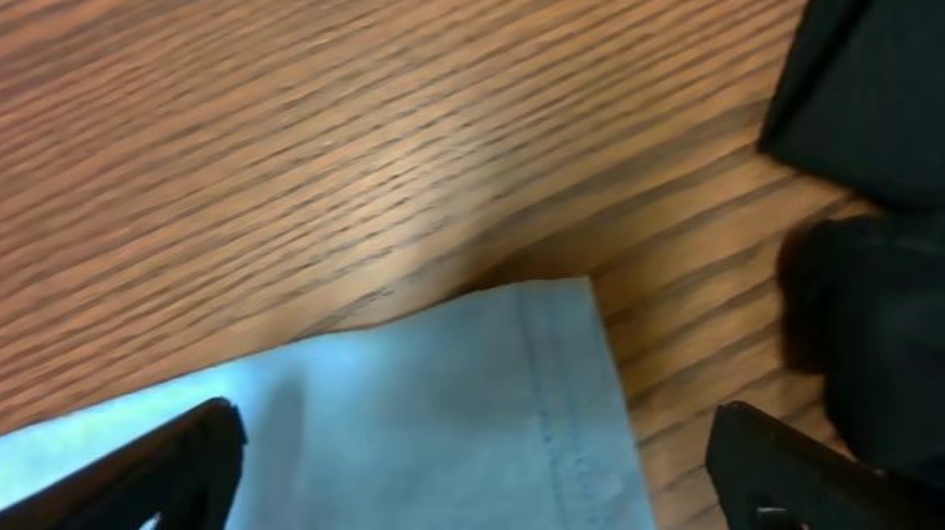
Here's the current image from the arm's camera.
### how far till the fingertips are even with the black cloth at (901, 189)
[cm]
roughly 3.6 cm

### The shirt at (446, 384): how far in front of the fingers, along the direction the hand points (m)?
roughly 0.027 m

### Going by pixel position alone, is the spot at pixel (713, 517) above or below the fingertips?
below

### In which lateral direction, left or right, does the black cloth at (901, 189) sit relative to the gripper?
right

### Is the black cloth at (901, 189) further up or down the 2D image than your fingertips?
up

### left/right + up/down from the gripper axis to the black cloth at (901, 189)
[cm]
9.2 cm right; 3.3 cm up

